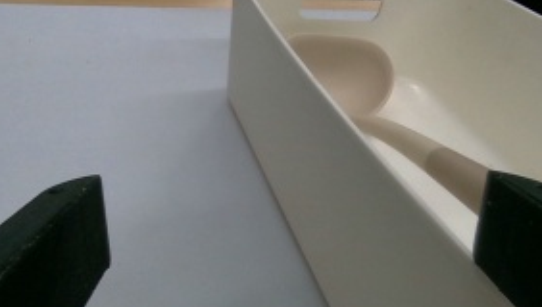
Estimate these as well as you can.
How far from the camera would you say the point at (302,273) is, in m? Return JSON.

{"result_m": 0.204}

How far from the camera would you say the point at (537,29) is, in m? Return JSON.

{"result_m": 0.287}

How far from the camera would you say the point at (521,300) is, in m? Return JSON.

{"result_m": 0.082}

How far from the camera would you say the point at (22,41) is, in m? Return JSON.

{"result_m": 0.318}

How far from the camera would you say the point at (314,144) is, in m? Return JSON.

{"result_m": 0.172}

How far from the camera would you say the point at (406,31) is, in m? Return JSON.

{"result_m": 0.354}

